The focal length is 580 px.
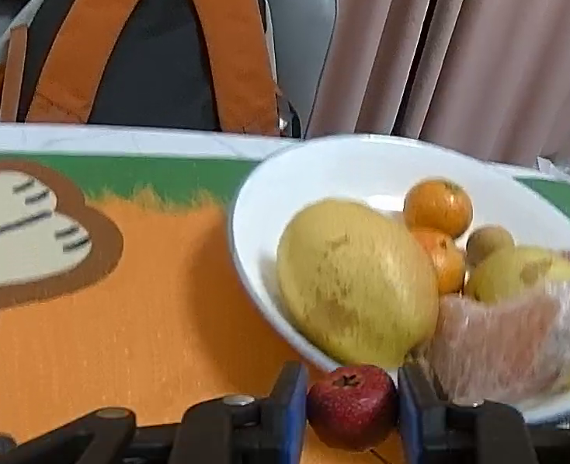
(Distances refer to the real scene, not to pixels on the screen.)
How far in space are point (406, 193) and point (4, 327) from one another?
232 mm

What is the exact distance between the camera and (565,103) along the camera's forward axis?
172.0 cm

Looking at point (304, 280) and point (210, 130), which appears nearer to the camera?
point (304, 280)

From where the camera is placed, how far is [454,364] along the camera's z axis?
207 mm

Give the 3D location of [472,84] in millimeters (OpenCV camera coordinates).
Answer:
(538, -433, 1579)

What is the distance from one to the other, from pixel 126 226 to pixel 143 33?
0.342 meters

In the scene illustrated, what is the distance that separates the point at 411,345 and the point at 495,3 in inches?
57.87

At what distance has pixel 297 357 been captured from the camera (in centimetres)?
25.4

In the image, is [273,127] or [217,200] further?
[273,127]

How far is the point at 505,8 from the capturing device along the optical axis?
1.432 meters

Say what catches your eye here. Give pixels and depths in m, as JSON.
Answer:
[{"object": "heaped white fruit bowl", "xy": [284, 187], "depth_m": 0.298}, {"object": "cat-print tabletop", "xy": [67, 335], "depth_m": 0.240}, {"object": "desk", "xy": [175, 296], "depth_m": 0.270}]

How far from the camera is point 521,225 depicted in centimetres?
32.2

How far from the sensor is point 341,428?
0.123m

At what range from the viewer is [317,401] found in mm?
128

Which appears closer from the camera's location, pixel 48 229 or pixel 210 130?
pixel 48 229

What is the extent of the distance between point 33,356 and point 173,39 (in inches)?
16.98

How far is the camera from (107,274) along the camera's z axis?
27.4 cm

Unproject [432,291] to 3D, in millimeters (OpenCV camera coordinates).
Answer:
(58, 24, 222)
